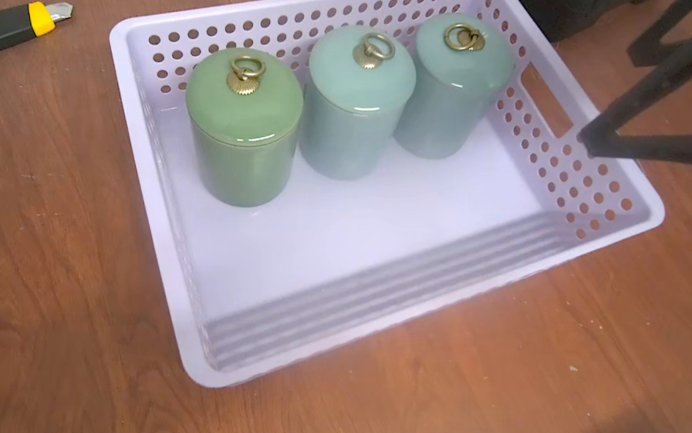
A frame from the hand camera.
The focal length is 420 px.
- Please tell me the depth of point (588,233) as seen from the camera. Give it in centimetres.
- 36.7 cm
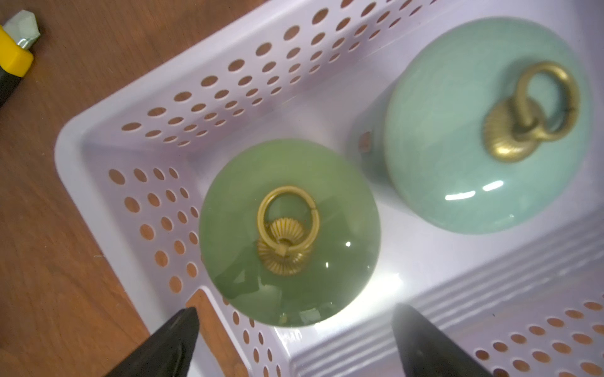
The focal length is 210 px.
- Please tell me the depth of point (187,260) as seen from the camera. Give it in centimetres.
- 13.1 cm
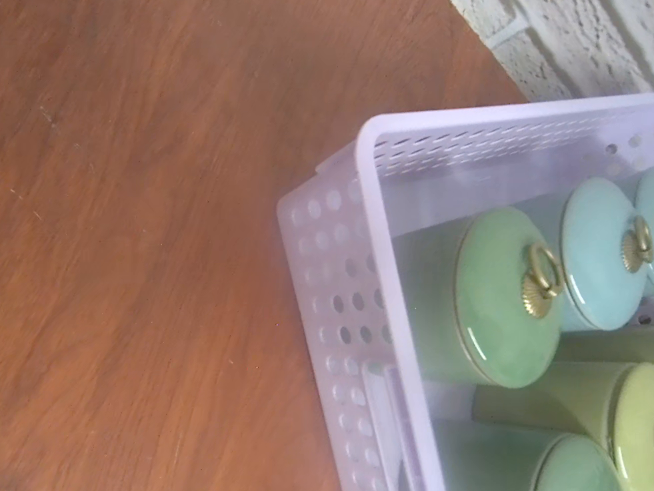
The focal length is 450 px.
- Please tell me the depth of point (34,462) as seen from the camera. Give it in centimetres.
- 15.9 cm
